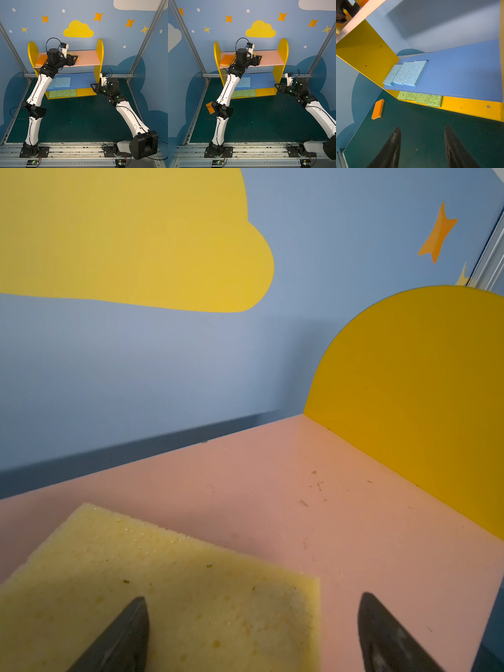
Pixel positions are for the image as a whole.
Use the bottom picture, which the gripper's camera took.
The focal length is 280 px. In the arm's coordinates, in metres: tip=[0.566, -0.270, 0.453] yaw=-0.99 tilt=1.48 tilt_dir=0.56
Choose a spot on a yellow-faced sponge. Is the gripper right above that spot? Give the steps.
Yellow-faced sponge: at (160, 595)
Where the gripper would land: (243, 627)
Gap right in the picture ≈ -0.030 m
Gap up in the picture ≈ 0.007 m
Picture right, in the arm's axes = (cos(yaw), sin(yaw)) = (cos(-0.99), sin(-0.99)) = (0.549, -0.836)
Picture up, in the arm's axes = (-sin(yaw), cos(yaw)) = (0.836, 0.549)
Move = gap right × picture right + gap up × picture up = -0.030 × (0.549, -0.836) + 0.007 × (0.836, 0.549) = (-0.011, 0.029) m
Target = tip + move = (0.566, -0.270) + (-0.011, 0.029) = (0.555, -0.241) m
Distance to move = √((-0.011)² + 0.029²) = 0.031 m
Lined up (within 0.02 m)? 0.031 ≥ 0.02, so no
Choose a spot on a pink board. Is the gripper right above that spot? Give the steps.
Pink board: at (290, 482)
Where the gripper would land: (243, 627)
Gap right in the picture ≈ 0.039 m
Gap up in the picture ≈ 0.113 m
Picture right, in the arm's axes = (cos(yaw), sin(yaw)) = (cos(-0.99), sin(-0.99)) = (0.549, -0.836)
Picture up, in the arm's axes = (-sin(yaw), cos(yaw)) = (0.836, 0.549)
Move = gap right × picture right + gap up × picture up = 0.039 × (0.549, -0.836) + 0.113 × (0.836, 0.549) = (0.116, 0.029) m
Target = tip + move = (0.566, -0.270) + (0.116, 0.029) = (0.682, -0.241) m
Distance to move = √(0.116² + 0.029²) = 0.120 m
Lined up (within 0.02 m)? 0.120 ≥ 0.02, so no
